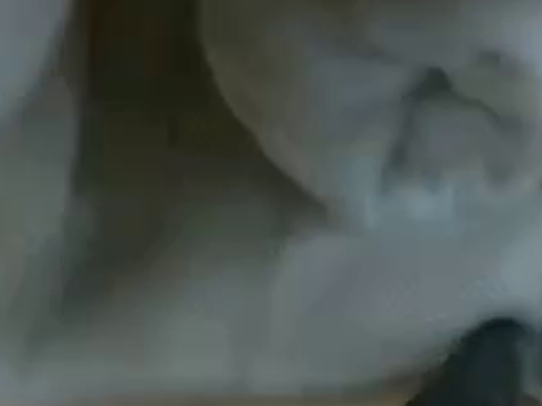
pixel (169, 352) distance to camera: 11.5 centimetres
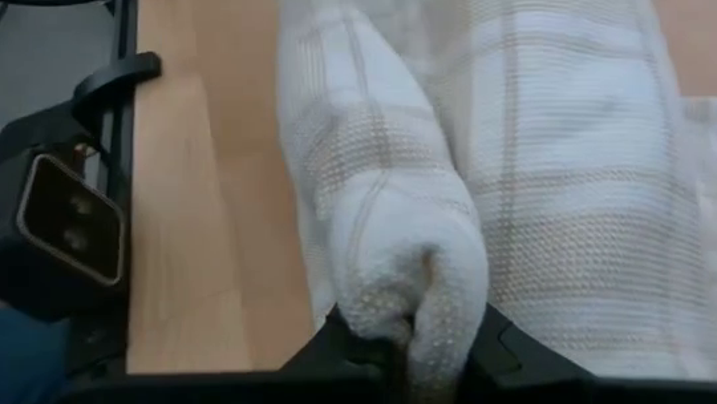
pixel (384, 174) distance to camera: 9.8 centimetres
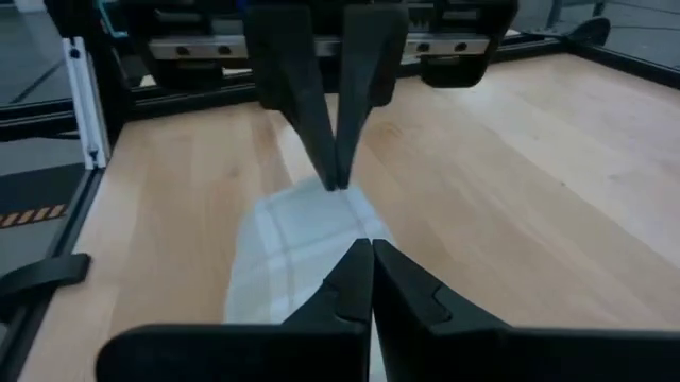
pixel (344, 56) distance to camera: 14.3 centimetres
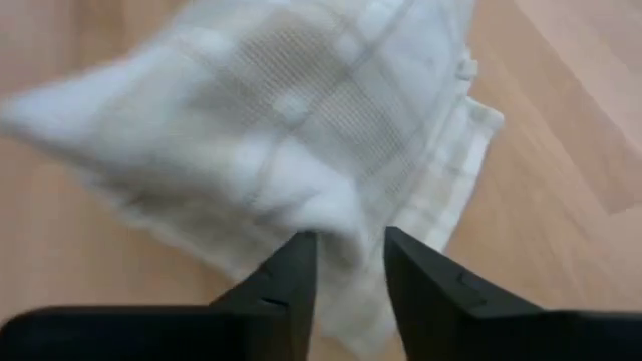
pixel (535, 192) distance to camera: 17.8 centimetres
